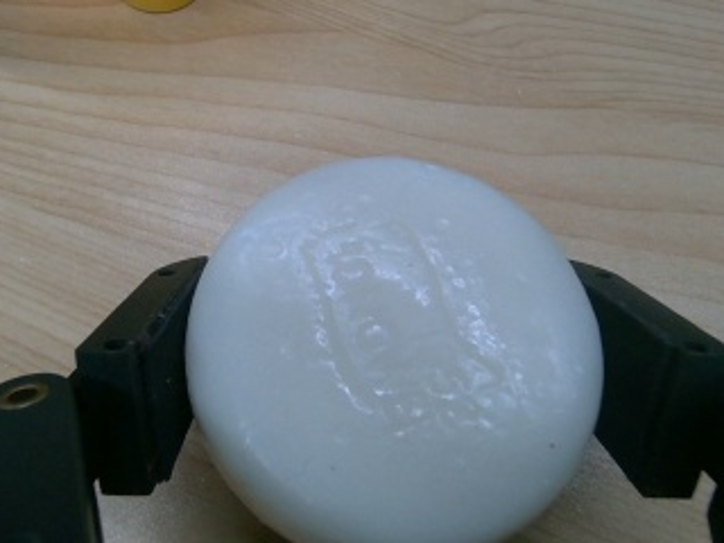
**What's the depth to the spot at pixel (28, 311), in inches?**
around 4.2 inches

**What's the straight distance from the spot at pixel (28, 311) over to the spot at pixel (80, 211), in inches?**
around 1.1 inches

**Tell me how far into the scene the spot at pixel (80, 211) sits, measured from the camera. [inches]**
around 4.7 inches

**what is distance of the spot at pixel (390, 32) to the camera
[inches]**
around 5.9 inches

